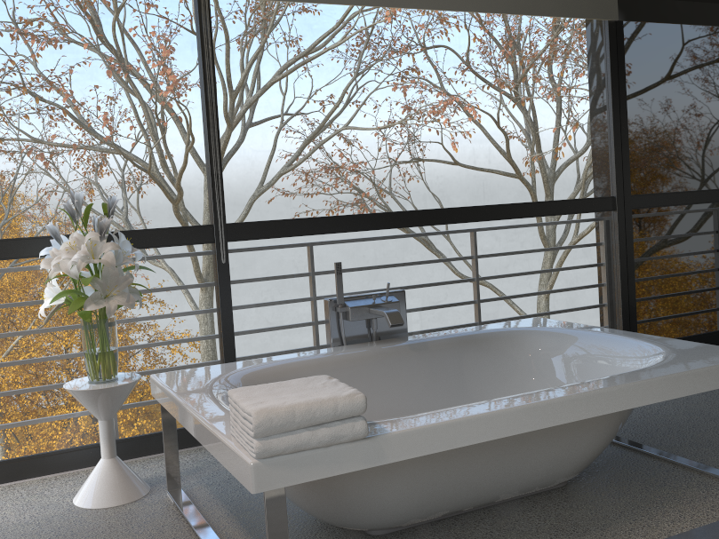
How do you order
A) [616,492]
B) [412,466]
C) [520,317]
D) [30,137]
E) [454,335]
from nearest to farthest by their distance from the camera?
[412,466] < [616,492] < [454,335] < [520,317] < [30,137]

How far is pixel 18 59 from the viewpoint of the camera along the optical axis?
5.29 m

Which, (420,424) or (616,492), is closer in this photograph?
(420,424)

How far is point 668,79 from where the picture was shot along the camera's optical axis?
4576mm

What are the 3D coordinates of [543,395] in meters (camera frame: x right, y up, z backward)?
(0.57, -0.39, -2.47)

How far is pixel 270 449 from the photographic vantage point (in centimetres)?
201

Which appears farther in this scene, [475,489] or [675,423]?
[675,423]

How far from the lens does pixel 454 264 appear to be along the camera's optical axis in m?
6.08

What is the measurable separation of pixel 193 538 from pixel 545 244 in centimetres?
1736

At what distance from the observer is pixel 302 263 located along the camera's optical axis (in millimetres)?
5551

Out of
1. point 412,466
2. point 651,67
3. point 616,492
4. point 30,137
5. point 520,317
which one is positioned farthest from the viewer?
point 30,137

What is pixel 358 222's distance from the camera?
166 inches

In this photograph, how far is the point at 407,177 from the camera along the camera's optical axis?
6006mm

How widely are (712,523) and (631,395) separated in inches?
21.2

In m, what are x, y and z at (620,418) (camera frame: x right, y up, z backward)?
(0.96, -0.55, -2.90)

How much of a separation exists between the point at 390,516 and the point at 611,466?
1.12 m

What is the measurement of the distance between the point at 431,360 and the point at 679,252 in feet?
6.51

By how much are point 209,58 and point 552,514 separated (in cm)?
257

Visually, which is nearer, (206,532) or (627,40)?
(206,532)

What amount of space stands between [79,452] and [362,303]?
1.47 metres

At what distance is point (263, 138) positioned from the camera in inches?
217

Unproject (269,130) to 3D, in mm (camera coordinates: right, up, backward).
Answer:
(-641, 997, -5603)

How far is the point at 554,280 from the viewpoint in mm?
19475
